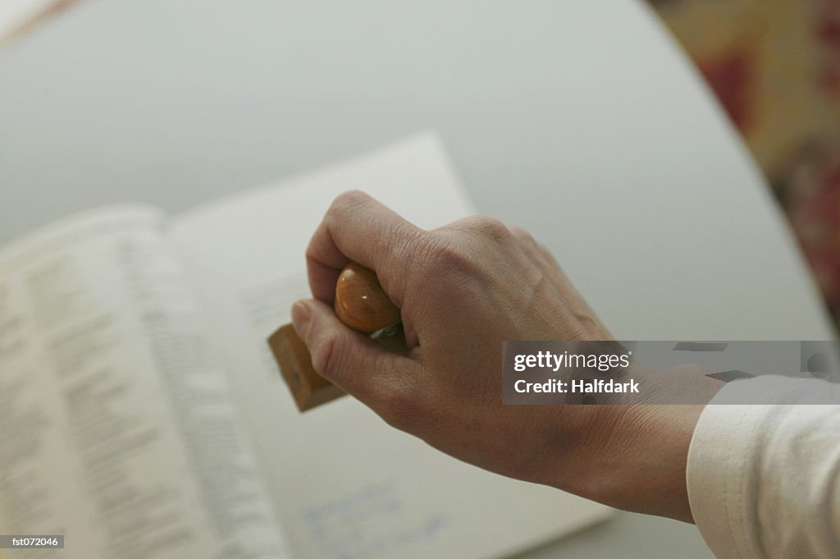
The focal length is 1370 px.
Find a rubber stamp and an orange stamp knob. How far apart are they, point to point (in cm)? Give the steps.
Rubber stamp: pixel (355, 316), depth ≈ 51.0 cm
Orange stamp knob: pixel (362, 301), depth ≈ 50.7 cm
Offset across the image ≈ 0.6 cm
Depth offset = 51.0 − 50.7 = 0.3 cm
Total distance = √(offset across the image² + depth offset²) = √(0.6² + 0.3²) = 0.7 cm
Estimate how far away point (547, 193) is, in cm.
67.1
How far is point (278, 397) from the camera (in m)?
0.603
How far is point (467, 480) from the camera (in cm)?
58.2
